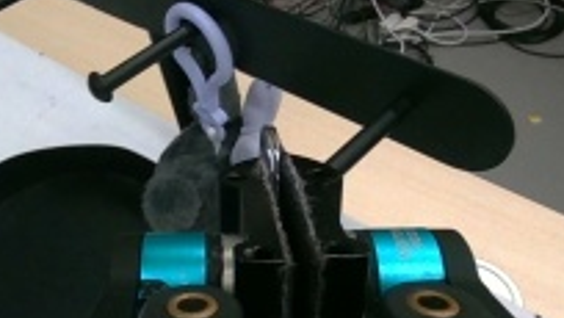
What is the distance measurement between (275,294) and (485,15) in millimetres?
1569

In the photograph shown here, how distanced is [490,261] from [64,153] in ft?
0.854

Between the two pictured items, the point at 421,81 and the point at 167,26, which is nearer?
the point at 421,81

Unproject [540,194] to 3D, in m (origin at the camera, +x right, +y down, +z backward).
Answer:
(0.482, 0.070, -1.192)

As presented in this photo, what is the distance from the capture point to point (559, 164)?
123.4 centimetres

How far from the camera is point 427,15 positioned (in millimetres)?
1530

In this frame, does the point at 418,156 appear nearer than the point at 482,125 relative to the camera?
No

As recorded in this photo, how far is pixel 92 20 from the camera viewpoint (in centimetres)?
52.8

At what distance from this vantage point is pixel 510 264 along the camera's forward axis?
1.161 feet

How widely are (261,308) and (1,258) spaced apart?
30.9 centimetres

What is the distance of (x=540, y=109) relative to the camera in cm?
133.4

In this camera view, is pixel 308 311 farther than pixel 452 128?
No

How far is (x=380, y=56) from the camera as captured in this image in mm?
146

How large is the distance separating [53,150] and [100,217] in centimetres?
5.0

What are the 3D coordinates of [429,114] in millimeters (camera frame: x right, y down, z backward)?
(34, -10, -146)

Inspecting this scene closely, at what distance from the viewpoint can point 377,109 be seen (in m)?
0.155

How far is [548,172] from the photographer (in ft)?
4.011

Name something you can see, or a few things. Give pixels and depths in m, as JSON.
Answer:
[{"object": "free peg", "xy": [366, 139], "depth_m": 0.140}, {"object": "small pale clip", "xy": [261, 109], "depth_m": 0.209}, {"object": "lavender clip", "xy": [197, 51], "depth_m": 0.183}]
